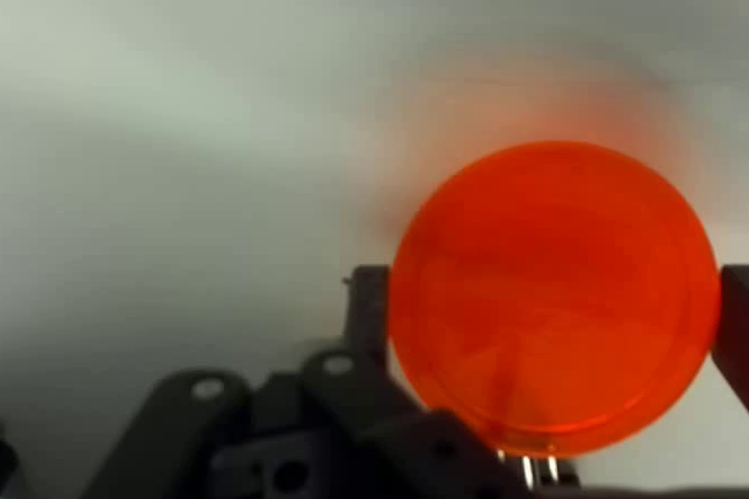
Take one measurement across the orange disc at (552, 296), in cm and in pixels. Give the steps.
Real size ≈ 6.3 cm
Opposite edges: (425, 201), (682, 394)
Apparent size = √((682 - 425)² + (394 - 201)²) = 321 px
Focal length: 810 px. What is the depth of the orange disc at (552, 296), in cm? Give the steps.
Depth = focal length · real size / apparent size = 810 · 6.3 / 321 = 15.9 cm
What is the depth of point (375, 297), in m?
0.146
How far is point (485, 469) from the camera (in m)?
0.092
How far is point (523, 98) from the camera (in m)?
0.183
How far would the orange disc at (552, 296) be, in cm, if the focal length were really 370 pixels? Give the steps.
Depth = focal length · real size / apparent size = 370 · 6.3 / 321 = 7.3 cm
